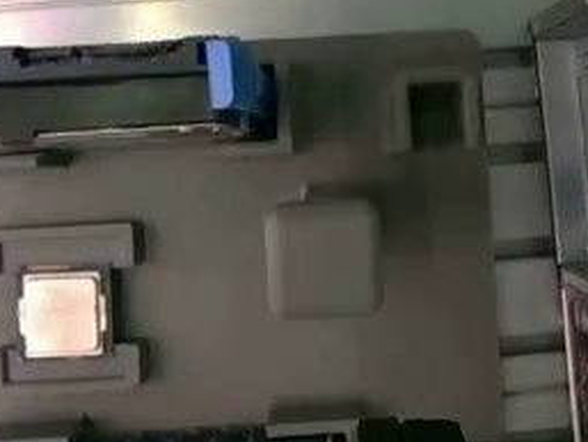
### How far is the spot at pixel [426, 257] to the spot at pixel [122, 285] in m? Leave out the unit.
0.123

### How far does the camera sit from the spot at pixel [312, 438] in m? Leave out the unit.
0.360

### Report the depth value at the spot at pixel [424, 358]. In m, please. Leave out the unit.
0.375

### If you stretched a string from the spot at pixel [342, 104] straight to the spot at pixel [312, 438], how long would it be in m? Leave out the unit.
0.131

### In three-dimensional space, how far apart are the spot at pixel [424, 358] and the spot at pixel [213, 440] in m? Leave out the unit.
0.089

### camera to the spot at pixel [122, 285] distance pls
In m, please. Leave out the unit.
0.374

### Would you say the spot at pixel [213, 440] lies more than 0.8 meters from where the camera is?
no

